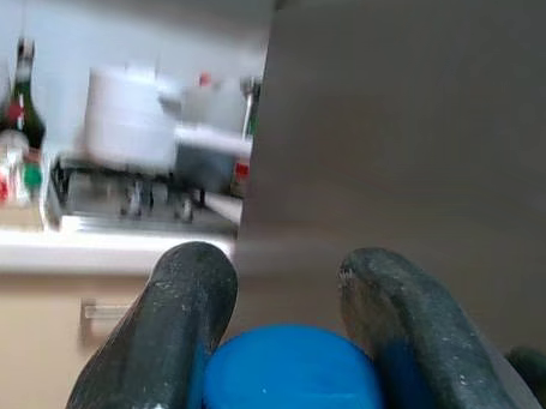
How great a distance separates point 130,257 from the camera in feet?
1.92

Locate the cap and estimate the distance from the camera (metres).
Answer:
(294, 394), 0.069 metres

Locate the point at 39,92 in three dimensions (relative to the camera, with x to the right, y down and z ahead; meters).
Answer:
(-0.492, -0.235, 1.002)

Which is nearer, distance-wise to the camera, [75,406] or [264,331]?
[75,406]

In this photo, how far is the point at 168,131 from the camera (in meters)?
0.91

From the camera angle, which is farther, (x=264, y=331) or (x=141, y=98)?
(x=141, y=98)

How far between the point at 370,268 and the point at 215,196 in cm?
94.6

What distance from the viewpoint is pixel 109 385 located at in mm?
58

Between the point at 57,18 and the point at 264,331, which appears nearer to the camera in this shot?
the point at 264,331

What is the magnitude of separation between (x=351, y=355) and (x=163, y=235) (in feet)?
1.92

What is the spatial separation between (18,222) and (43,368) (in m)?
0.18

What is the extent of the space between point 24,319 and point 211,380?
22.59 inches

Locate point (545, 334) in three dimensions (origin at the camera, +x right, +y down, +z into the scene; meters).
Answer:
(0.153, 0.073, 0.280)

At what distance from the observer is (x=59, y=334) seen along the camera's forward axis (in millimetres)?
580

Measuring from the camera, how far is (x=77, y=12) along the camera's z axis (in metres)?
1.00

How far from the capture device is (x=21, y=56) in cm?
89.1

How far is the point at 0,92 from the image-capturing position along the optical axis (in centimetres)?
87.7

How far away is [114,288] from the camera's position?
59.5 cm
